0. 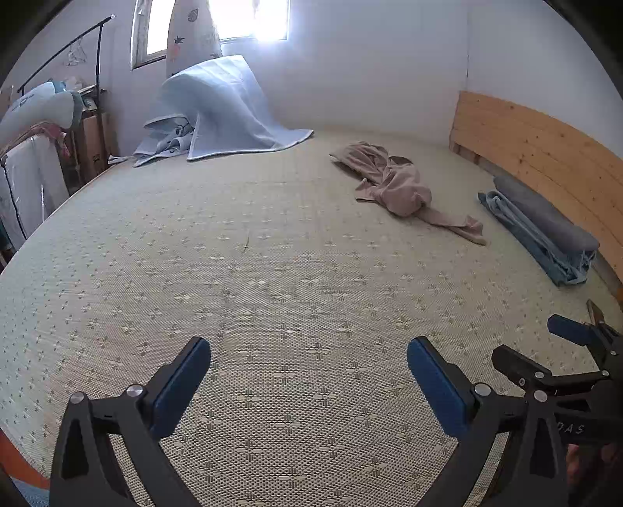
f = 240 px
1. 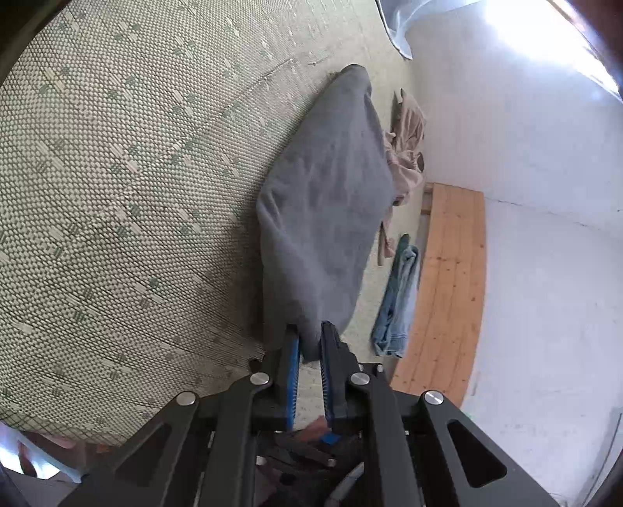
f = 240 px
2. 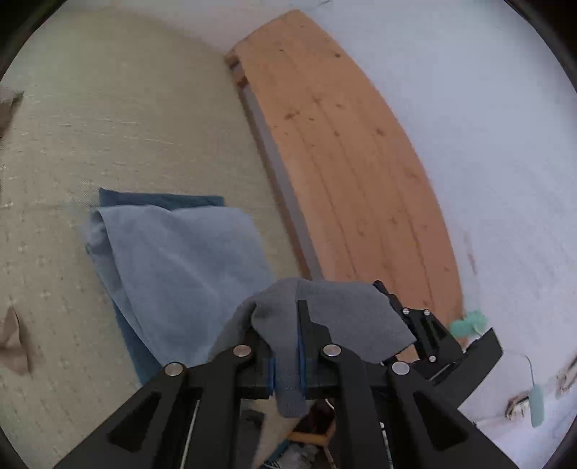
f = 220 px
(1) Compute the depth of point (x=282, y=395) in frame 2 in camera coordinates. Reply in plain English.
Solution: It's 2.9 inches away.
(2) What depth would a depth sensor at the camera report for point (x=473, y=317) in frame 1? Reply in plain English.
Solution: About 40.0 inches from the camera.
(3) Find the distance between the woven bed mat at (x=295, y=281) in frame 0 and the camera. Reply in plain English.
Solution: Somewhere near 11.4 inches.
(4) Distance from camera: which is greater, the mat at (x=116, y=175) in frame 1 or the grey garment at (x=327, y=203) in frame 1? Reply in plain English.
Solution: It's the grey garment.
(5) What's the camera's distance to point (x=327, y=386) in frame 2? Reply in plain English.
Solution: Point (x=327, y=386) in frame 2 sits about 2.6 inches away.
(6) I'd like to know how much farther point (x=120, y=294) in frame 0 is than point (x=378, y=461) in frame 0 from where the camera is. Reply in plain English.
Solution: My estimate is 4.3 inches.
